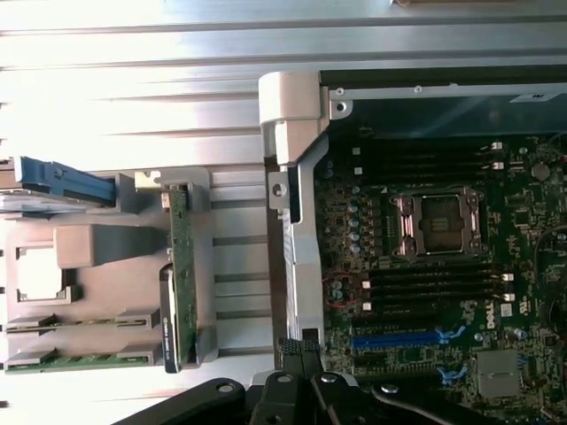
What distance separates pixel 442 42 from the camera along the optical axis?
0.394 metres

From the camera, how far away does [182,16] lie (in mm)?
388

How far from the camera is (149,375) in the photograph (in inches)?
14.53

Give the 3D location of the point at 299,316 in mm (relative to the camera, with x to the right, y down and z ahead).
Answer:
(10, 60, 211)

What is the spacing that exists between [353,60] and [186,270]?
29.1cm

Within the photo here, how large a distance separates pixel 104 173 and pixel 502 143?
1.419ft

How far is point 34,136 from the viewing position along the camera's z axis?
378mm

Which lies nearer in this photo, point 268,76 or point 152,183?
point 268,76

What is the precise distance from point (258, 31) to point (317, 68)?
7.9 centimetres

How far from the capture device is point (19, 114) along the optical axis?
0.378 m

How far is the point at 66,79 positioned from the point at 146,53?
9.2 centimetres

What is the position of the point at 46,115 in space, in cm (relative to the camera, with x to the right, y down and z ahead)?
(-26.0, -11.1, 37.9)

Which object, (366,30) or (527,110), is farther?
(366,30)

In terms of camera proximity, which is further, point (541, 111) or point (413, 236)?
point (413, 236)

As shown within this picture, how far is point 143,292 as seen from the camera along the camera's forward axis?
365mm

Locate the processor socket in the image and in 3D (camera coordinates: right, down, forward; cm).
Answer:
(436, 222), at (16.1, 0.6, 36.5)

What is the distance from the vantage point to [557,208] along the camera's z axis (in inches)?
14.67

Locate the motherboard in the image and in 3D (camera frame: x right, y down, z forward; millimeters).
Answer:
(424, 266), at (149, 52, 364)

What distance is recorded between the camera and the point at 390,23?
0.394 meters
